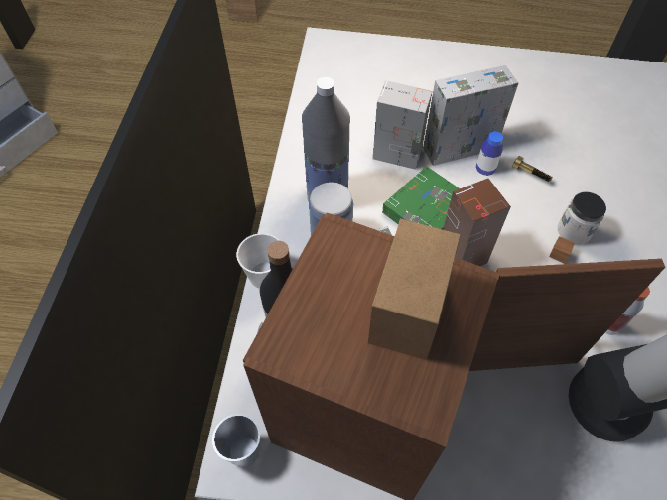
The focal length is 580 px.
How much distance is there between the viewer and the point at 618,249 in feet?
3.863

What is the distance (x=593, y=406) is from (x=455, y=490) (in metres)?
0.276

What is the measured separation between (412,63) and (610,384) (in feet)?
3.100

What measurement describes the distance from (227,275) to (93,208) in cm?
97.6

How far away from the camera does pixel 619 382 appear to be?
33.67 inches

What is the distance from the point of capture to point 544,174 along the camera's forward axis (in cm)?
125.8

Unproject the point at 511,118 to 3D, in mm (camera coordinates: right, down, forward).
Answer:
(429, -317, 1381)

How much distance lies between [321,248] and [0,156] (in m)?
2.079

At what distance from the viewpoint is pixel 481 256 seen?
1.119 metres

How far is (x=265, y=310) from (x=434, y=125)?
56.9 centimetres

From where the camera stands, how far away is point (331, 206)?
1070mm

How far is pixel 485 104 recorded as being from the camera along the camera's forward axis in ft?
3.883

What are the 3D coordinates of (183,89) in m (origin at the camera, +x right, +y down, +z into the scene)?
(-0.349, -0.374, 1.382)

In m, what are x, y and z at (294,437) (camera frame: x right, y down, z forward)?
(-0.058, 0.279, 0.874)

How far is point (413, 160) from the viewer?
50.05 inches

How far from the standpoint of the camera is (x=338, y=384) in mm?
671

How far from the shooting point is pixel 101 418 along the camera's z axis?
1.138m

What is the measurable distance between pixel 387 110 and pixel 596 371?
2.062 feet
